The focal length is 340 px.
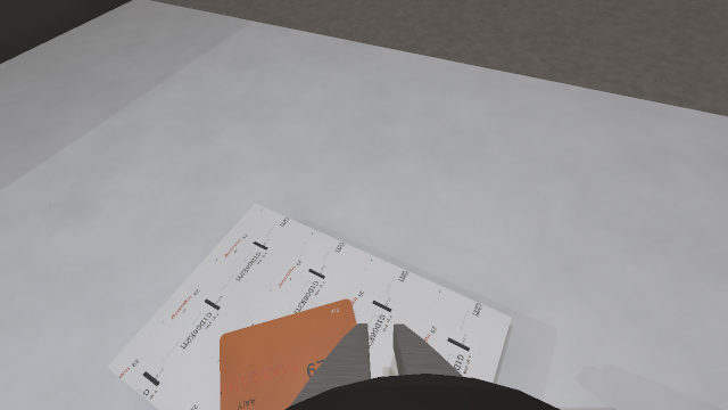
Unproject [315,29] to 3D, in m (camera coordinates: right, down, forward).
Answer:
(-0.376, -1.365, 2.603)

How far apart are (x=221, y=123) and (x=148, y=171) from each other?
0.316 ft

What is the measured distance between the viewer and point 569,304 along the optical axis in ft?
0.801

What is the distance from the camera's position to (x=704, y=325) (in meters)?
0.230

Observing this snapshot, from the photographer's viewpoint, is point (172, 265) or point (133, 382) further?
point (172, 265)

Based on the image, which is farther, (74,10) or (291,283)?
(74,10)

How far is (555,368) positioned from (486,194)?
0.489 feet

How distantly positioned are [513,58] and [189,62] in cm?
218.9

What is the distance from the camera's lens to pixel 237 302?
22.8 cm

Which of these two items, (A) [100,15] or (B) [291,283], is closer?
(B) [291,283]

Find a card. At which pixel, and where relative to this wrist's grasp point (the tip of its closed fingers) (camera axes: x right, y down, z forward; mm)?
(279, 357), offset (-58, 39, 66)

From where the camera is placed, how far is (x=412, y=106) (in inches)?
15.72

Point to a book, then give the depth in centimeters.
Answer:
[289, 283], 23.4 centimeters

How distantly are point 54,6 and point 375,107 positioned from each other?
2.000 feet

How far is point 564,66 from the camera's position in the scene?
206.8 centimetres

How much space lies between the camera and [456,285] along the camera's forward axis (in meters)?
0.259

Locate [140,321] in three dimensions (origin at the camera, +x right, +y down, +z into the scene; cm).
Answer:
(-17.2, 9.0, 25.8)

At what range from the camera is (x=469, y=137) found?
360mm

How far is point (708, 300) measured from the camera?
240 mm
